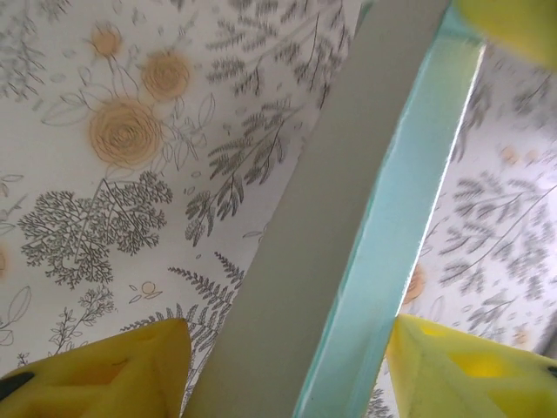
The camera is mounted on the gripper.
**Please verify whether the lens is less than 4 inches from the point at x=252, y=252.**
No

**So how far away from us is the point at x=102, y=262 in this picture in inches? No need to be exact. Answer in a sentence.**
From the viewpoint of this photo, the point at x=102, y=262 is 8 inches away.

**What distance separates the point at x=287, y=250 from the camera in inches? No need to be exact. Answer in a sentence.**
The scene depth at the point at x=287, y=250 is 4 inches.

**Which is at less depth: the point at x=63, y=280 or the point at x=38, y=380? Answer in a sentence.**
The point at x=63, y=280 and the point at x=38, y=380 differ in depth, and the closer of them is the point at x=38, y=380.

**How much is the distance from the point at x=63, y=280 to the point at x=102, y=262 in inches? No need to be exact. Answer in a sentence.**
The point at x=102, y=262 lies at a distance from the point at x=63, y=280 of about 1 inch.

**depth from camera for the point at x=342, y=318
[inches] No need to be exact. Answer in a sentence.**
Measured from the camera, the point at x=342, y=318 is 3 inches away.

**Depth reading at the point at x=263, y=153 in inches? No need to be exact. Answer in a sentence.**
Relative to the camera, the point at x=263, y=153 sits at a depth of 8 inches.

